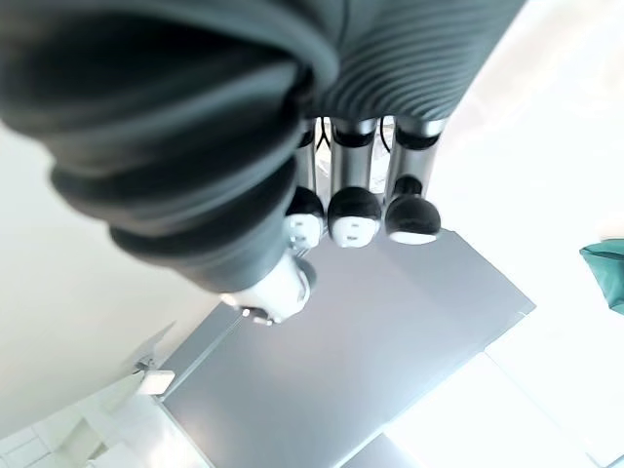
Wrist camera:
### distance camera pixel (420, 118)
95 millimetres

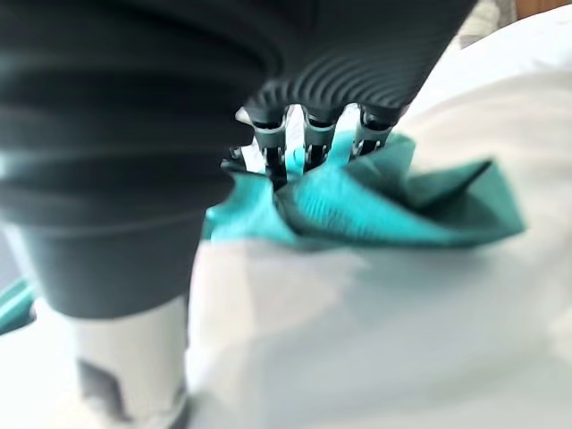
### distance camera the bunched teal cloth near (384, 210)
113 millimetres

